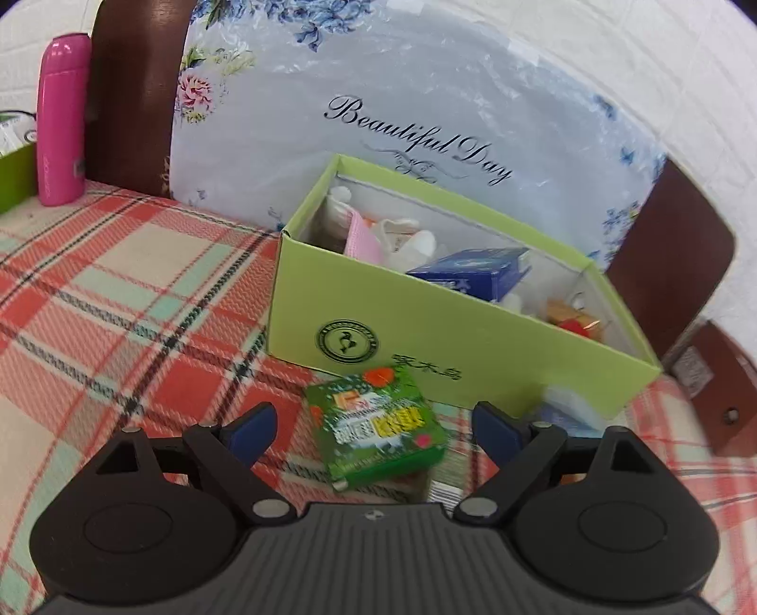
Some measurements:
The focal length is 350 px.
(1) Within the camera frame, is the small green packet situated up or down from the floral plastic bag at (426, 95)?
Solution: down
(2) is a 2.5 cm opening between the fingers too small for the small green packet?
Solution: yes
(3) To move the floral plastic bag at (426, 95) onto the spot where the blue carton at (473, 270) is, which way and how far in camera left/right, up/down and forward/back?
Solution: right 2.2 cm, down 15.5 cm, back 2.3 cm
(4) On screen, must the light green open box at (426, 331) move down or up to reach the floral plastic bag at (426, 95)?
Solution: up
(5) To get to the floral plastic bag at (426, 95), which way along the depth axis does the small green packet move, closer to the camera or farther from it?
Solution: farther
